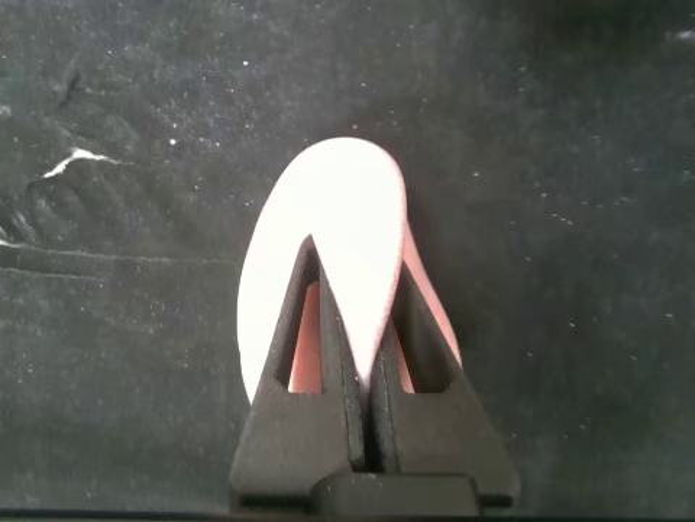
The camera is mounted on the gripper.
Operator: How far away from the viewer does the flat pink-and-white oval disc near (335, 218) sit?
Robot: 11.6 centimeters
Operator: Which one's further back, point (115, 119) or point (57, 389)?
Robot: point (57, 389)
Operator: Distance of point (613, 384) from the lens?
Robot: 15.7 centimeters
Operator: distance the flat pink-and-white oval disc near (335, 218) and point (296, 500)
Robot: 6.7 centimeters
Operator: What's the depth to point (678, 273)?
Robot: 14.8 centimeters
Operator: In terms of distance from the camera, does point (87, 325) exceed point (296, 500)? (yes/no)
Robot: yes
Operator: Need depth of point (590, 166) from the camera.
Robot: 13.9 centimeters
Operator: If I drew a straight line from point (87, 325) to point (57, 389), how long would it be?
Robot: 2.9 centimeters
